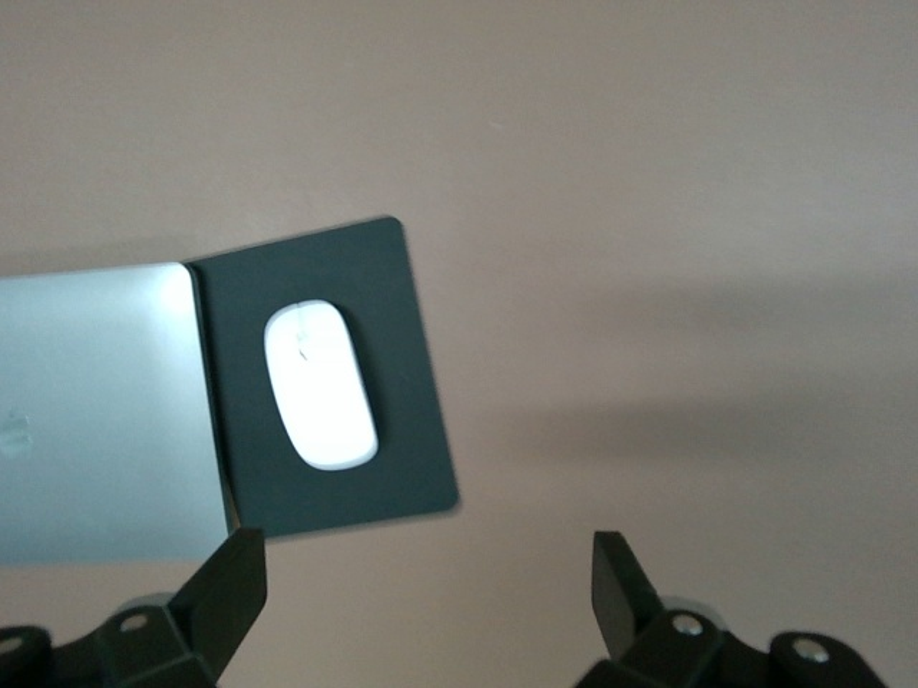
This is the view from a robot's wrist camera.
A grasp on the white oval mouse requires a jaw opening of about 5.9 centimetres.
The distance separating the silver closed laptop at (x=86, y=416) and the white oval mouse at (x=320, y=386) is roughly 17.4 centimetres.
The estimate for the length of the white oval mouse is 11.6 centimetres.
